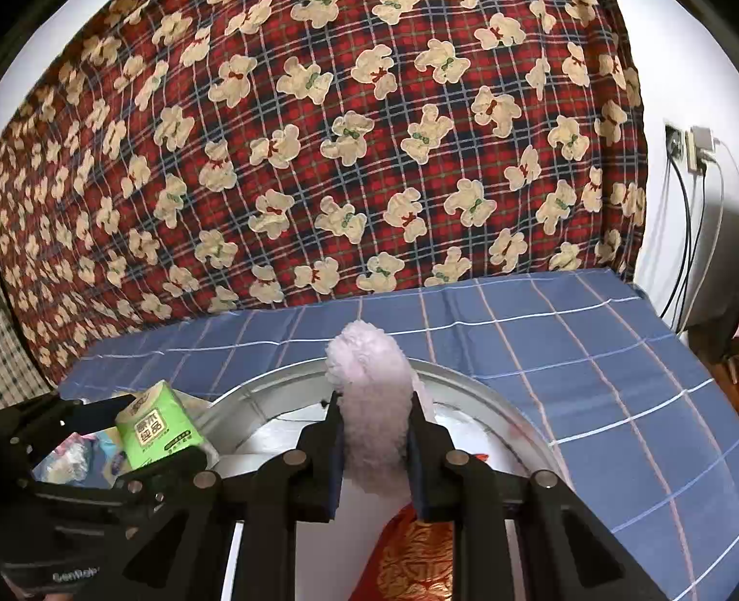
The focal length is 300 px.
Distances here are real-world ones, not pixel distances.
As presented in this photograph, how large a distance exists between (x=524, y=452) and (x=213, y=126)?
1.603ft

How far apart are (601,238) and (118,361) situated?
3.060 feet

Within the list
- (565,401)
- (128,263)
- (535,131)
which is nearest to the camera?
(565,401)

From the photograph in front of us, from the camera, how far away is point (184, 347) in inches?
16.46

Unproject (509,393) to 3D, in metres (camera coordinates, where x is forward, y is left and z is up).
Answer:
(0.250, -0.133, -0.087)

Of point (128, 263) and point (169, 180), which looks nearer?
point (169, 180)

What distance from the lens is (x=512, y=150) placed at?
0.34 metres

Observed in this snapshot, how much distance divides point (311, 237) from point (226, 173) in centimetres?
15.9

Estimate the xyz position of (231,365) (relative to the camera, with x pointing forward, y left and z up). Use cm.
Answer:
(36.1, 18.5, -8.5)

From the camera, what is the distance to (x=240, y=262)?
43.4cm

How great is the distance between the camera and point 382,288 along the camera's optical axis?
1.542 feet

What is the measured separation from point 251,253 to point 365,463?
1.318 ft

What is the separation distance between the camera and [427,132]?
348mm

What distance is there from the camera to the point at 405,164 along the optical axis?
37.2 centimetres

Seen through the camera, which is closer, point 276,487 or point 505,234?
point 276,487

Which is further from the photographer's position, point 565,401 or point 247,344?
point 247,344

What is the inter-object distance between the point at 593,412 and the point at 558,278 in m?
0.27

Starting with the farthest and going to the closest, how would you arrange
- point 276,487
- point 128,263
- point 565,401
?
point 128,263 → point 565,401 → point 276,487

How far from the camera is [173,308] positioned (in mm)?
475

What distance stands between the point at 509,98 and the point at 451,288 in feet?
0.98

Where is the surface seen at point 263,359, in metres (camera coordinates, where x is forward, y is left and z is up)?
(0.361, 0.137, -0.075)

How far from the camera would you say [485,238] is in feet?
1.37

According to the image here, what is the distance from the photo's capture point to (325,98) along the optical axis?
0.32 metres
